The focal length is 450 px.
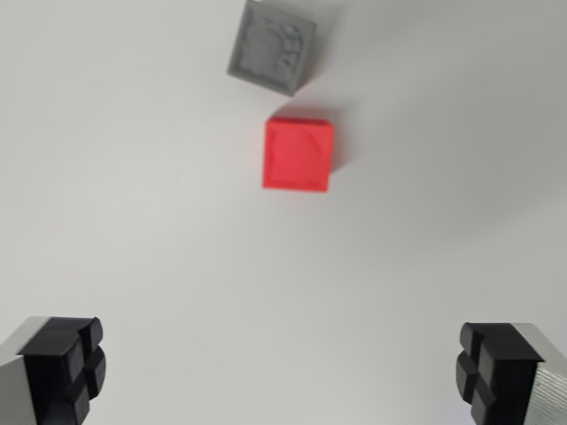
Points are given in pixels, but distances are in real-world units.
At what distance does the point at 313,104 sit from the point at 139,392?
1.169 ft

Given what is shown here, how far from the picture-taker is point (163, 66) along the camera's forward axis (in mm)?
389

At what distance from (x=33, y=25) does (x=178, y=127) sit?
0.14 metres

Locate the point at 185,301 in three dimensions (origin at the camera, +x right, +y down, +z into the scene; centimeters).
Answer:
(-10.7, 8.9, 45.6)

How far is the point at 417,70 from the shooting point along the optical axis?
38.6 centimetres

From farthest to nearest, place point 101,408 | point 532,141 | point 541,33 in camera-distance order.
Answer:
point 101,408, point 532,141, point 541,33

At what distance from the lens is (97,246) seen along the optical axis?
1.443ft

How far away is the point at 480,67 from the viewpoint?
0.39 metres

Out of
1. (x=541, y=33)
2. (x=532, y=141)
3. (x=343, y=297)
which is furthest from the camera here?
(x=343, y=297)

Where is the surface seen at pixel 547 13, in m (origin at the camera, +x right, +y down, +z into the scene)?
(0.211, -0.165, 0.371)

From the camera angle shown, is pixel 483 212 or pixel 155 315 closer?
pixel 483 212

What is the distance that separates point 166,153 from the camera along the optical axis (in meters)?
0.41

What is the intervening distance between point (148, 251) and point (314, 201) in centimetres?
17.1

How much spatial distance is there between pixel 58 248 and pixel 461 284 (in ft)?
1.30

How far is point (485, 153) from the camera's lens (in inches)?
16.02

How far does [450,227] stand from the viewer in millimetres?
429

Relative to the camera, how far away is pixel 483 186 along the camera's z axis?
0.42 meters

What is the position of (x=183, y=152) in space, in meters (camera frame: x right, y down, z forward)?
(-0.098, -0.056, 0.411)

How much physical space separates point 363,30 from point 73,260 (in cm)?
34.7

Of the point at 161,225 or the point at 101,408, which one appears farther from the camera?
the point at 101,408

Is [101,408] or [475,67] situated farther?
[101,408]

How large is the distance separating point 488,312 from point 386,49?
27.6 centimetres

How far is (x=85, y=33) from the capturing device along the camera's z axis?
382 mm
